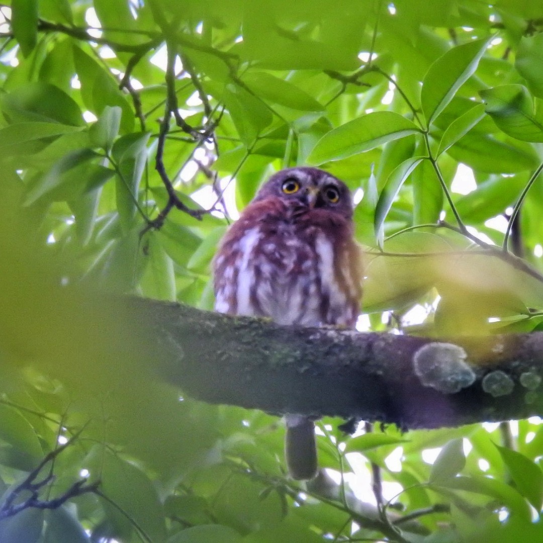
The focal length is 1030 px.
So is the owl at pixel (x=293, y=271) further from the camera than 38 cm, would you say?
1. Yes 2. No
1.
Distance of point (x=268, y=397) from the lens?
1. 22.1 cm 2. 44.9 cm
2.
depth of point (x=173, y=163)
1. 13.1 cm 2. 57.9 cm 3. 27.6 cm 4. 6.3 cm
2.
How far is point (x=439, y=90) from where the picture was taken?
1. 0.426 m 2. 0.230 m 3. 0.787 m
1.
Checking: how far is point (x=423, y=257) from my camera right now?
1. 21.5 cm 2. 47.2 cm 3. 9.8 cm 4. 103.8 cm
2.
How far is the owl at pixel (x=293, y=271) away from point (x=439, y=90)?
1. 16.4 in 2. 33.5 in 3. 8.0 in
3.
